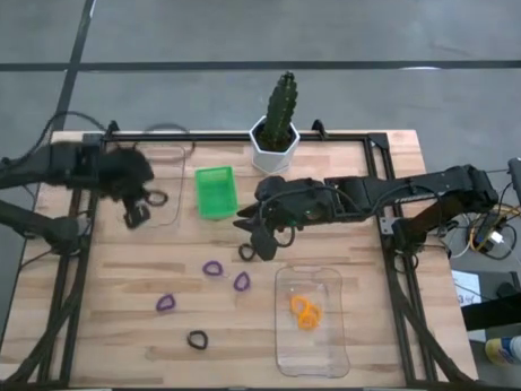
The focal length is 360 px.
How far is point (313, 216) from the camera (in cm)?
62.7
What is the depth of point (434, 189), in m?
0.62
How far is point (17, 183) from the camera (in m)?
0.65
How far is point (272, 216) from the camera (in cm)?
69.1
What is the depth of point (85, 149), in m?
0.67
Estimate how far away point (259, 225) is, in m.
0.68
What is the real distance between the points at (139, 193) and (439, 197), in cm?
58.6
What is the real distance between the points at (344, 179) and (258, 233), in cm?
18.4
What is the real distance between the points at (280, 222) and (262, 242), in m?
0.07
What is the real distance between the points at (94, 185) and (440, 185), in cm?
62.3
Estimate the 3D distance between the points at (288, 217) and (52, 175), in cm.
43.2
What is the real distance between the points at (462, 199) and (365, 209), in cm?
19.2
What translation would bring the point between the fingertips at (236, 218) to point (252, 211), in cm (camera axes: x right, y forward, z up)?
3.3, -0.8, 1.5
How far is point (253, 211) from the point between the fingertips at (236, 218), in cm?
4.0
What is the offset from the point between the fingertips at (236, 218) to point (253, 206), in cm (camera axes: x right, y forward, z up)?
3.5, -1.4, 2.7
